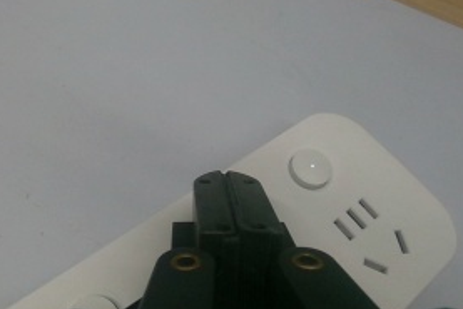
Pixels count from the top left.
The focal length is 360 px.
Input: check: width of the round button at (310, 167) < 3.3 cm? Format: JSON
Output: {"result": true}
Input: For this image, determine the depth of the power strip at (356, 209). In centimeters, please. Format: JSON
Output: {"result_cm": 12.0}
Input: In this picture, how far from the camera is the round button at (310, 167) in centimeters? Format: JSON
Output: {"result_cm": 12.3}
